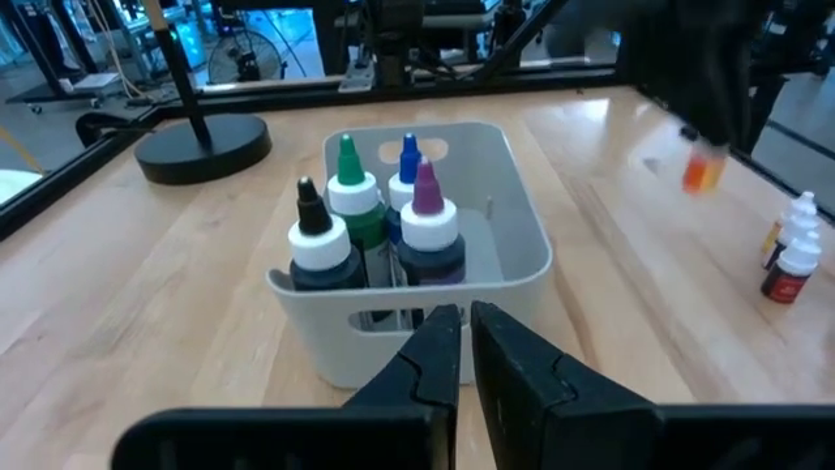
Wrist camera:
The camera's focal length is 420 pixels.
Operator: Give me the side offset to the green-bodied bottle at pixel <358, 206>, measured from the fingertips. I need it in m.
Robot: left 0.046
Operator: is the gripper right of the small white cap at pixel <320, 250>
Robot: yes
Operator: Report fingertip-to-small bottle at pixel <792, 269> range. I need it in m.
Robot: 0.275
Operator: How far to go forward till I'm level with the green-bodied bottle at pixel <358, 206>, in m?
Robot: 0.133
Operator: How far does the TCP still need to travel forward to reach the level of the small white cap at pixel <320, 250>, in m?
Robot: 0.086
